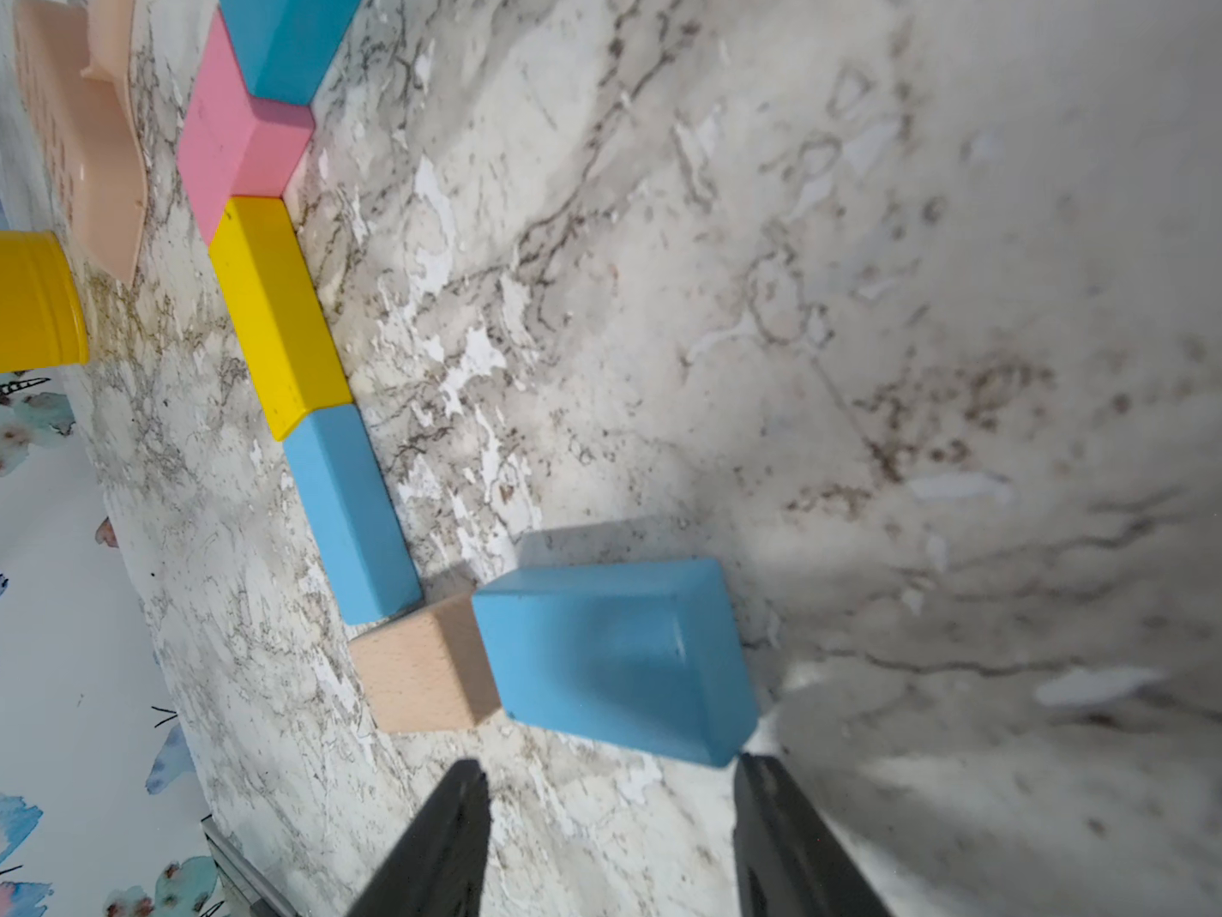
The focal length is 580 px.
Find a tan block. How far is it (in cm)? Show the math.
Location: (419, 661)
Opposite edges: (407, 614), (443, 730)
Apparent size = √((443 − 407)² + (730 − 614)²) = 121 px
Actual size ≈ 3.0 cm
Depth = focal length × actual size / apparent size = 580 × 3.0 / 121 = 14.4 cm
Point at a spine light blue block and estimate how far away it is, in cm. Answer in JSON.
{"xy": [351, 519], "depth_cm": 16.1}
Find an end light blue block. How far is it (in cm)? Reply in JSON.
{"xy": [614, 651], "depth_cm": 9.9}
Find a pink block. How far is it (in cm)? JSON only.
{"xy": [243, 143], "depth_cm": 14.6}
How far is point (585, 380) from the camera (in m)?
0.11
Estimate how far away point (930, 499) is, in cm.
7.5
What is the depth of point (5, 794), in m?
0.54
